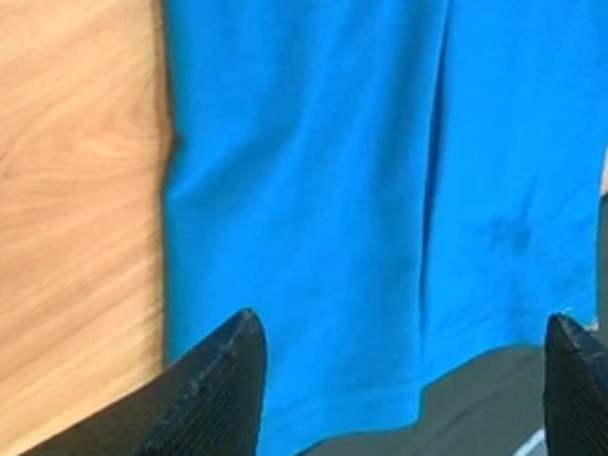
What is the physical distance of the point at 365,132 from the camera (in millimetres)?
303

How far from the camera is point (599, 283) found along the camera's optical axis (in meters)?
0.452

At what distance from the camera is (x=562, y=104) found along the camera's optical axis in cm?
36.1

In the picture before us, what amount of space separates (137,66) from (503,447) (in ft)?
0.994

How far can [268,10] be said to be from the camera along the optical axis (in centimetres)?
25.8

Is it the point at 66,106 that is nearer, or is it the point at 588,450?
the point at 588,450

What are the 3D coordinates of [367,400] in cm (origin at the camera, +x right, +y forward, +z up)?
(2.5, 34.9, -6.5)

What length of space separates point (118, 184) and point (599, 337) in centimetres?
30.9

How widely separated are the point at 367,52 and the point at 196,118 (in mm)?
63

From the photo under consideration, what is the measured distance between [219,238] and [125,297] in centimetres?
3.2

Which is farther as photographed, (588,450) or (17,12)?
(17,12)

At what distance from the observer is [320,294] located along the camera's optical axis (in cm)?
32.0

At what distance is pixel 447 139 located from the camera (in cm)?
32.2

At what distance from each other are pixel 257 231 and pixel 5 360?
0.081 meters

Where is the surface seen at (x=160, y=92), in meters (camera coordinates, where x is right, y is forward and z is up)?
(-0.038, 0.255, 0.037)

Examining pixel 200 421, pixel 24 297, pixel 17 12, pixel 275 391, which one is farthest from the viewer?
pixel 275 391

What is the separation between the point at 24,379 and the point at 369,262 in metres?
0.120

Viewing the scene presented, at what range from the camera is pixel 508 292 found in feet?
1.272

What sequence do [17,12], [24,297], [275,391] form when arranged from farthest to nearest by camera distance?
1. [275,391]
2. [24,297]
3. [17,12]

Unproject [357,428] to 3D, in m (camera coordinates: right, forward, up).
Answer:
(0.021, 0.352, -0.077)

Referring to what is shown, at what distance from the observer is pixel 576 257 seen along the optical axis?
15.87 inches

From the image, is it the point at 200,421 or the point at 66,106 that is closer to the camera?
the point at 200,421

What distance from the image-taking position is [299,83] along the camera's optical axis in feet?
0.903
